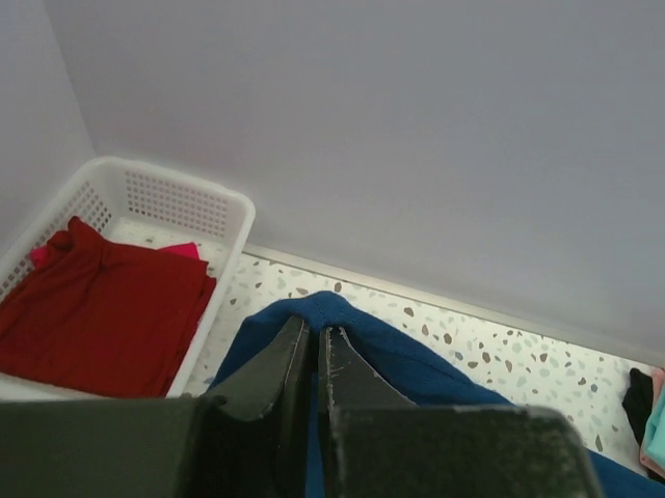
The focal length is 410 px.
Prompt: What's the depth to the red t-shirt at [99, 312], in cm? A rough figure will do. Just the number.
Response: 54

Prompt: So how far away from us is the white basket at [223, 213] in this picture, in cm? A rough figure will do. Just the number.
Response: 64

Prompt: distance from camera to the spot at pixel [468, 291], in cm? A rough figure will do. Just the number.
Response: 71

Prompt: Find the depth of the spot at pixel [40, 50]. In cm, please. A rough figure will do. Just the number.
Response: 46

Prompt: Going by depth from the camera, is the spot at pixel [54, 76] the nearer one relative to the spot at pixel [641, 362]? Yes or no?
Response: Yes.

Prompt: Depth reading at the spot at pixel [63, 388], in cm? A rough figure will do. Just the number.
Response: 48

